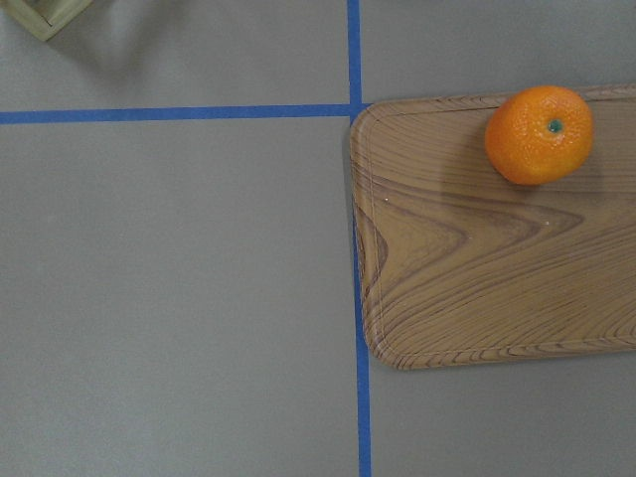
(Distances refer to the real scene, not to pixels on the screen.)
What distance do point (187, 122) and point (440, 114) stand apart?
8.15 inches

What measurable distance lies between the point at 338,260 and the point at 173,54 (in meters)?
0.219

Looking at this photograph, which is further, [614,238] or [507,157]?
[614,238]

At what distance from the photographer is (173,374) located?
380 mm

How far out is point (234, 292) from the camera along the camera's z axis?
0.382 m

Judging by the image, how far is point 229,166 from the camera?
38.2cm

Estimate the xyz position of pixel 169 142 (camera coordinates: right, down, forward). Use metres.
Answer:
(-0.123, -0.081, 0.382)

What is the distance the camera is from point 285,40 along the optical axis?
1.255ft

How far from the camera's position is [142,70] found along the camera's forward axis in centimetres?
38.1

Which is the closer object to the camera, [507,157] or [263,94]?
[507,157]

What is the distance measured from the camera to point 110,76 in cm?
38.1

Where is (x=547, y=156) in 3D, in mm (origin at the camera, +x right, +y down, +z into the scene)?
(159, -59, 322)

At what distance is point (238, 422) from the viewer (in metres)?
0.381

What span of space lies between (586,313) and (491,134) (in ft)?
0.548

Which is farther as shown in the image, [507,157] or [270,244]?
[270,244]

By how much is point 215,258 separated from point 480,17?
298 millimetres

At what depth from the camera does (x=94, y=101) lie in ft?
1.250

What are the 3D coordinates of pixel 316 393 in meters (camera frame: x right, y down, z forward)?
(-0.002, 0.125, 0.381)

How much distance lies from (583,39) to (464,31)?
0.101 metres

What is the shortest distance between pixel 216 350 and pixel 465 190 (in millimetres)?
242

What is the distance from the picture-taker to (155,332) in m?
0.381
